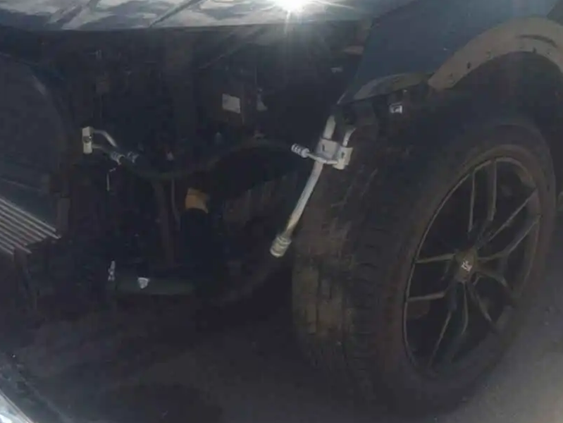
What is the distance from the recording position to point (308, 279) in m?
2.52

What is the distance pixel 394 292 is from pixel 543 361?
3.05ft

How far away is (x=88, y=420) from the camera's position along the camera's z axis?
2.74m

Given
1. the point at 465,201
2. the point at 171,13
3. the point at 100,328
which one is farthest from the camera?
the point at 100,328

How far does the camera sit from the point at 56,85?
2.43m

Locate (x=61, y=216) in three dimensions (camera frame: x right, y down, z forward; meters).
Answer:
(-0.51, 0.01, 2.44)

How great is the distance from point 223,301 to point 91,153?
47 centimetres

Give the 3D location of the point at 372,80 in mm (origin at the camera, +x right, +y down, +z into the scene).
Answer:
(200, -289, 2312)

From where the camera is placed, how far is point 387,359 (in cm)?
262

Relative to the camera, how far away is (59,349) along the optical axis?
314 centimetres

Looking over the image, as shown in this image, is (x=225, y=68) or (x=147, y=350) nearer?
(x=225, y=68)

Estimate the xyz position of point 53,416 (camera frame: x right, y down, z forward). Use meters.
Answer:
(-0.52, 0.46, 2.44)

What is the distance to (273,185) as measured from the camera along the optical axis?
2.59m

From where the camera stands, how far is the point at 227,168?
2.56 m

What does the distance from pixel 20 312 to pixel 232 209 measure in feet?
3.45

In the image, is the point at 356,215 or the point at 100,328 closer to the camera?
the point at 356,215

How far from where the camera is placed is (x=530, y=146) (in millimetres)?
2791

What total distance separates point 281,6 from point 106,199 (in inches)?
24.6

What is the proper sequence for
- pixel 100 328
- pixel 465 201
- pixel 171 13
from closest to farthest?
1. pixel 171 13
2. pixel 465 201
3. pixel 100 328

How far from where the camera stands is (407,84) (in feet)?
7.74

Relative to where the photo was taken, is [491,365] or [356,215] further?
[491,365]

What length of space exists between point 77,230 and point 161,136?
11.5 inches

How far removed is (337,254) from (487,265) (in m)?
0.61
